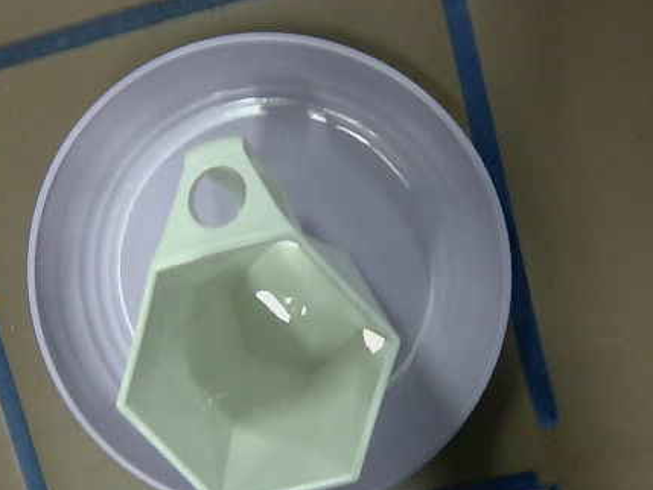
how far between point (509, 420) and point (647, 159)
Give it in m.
around 0.127 meters

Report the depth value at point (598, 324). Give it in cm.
around 30.2 centimeters

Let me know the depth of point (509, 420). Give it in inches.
around 12.2 inches

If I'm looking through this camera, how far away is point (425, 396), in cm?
around 30.0 centimeters

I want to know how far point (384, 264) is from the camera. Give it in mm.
around 302 millimeters

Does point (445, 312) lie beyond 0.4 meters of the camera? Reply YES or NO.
NO

